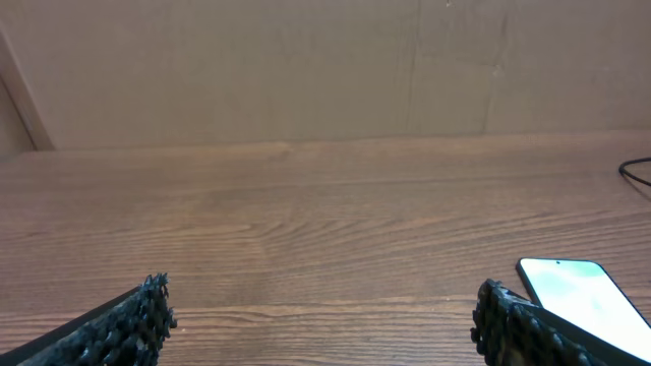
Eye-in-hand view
Prompt: How far in front of the tool tip does the phone at (571, 286) sit along the tool axis, ignoring sideways offset in cm?
Response: 15.3

Prompt: The phone at (571, 286): left or right of the hand?
Response: right

